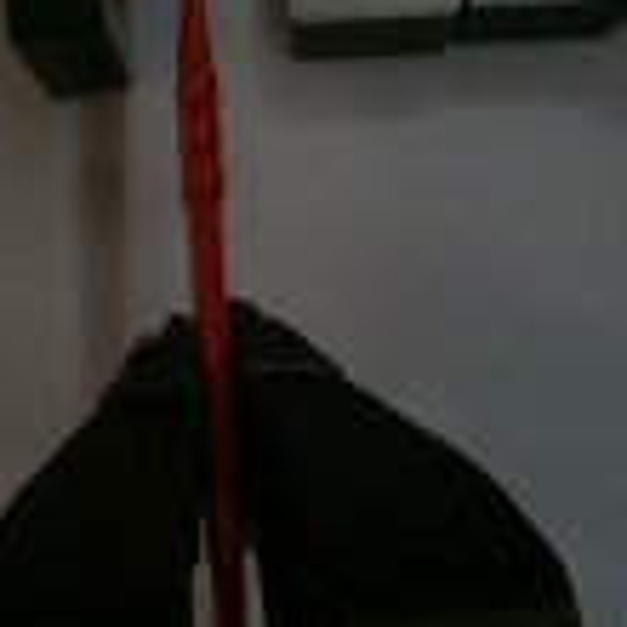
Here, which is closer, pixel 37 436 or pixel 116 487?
pixel 116 487

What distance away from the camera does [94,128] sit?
219mm

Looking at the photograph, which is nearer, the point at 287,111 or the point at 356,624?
the point at 356,624

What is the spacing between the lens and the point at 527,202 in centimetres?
22.0

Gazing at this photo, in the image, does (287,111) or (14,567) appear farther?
(287,111)

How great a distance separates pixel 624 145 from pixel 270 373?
13.8 centimetres

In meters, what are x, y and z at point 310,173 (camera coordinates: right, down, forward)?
(-0.001, -0.026, 0.219)

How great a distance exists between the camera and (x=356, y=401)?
0.106 meters

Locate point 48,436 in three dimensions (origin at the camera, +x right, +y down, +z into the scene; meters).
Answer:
(-0.065, 0.023, 0.215)

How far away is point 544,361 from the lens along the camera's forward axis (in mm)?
218

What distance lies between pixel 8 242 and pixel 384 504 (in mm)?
156

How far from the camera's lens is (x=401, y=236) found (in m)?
0.219

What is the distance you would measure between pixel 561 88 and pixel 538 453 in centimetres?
6.5

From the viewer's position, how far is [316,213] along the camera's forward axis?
219 mm

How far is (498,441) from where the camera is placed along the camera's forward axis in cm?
21.7

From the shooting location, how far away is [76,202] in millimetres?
218

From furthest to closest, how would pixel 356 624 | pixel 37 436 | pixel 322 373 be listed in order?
pixel 37 436, pixel 322 373, pixel 356 624

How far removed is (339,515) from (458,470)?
14 mm

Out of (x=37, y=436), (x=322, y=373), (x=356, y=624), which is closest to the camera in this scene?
(x=356, y=624)

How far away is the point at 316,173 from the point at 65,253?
6.4 centimetres

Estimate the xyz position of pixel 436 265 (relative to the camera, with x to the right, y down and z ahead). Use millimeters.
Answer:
(28, -9, 219)

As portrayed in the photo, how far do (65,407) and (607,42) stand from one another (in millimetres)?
147

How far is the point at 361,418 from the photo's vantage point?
0.102m
